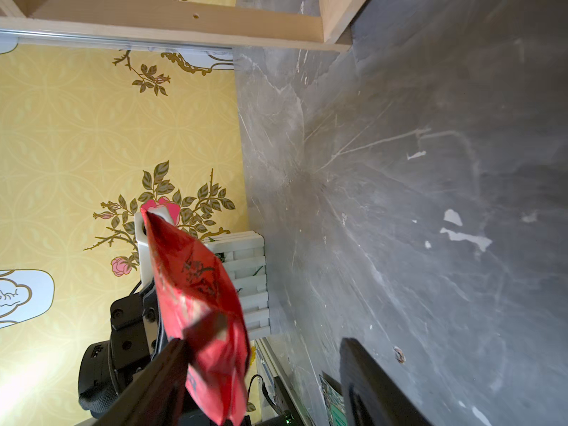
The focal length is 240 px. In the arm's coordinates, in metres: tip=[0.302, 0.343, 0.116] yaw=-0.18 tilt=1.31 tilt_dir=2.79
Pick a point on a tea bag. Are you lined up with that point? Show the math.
Tea bag: at (198, 295)
Spot straight below the gripper: (260, 350)
Error right in the image ≈ -0.006 m
Error up in the image ≈ 0.023 m
Image right, in the arm's axes = (cos(yaw), sin(yaw)) = (cos(-0.18), sin(-0.18)) = (0.984, -0.179)
Image up, in the arm's axes = (-sin(yaw), cos(yaw)) = (0.179, 0.984)
Move = error right × image right + error up × image up = -0.006 × (0.984, -0.179) + 0.023 × (0.179, 0.984) = (-0.002, 0.024) m
Target = tip + move = (0.302, 0.343) + (-0.002, 0.024) = (0.300, 0.367) m
Distance to move = √((-0.002)² + 0.024²) = 0.024 m
Lined up (within 0.02 m)? 0.024 ≥ 0.02, so no
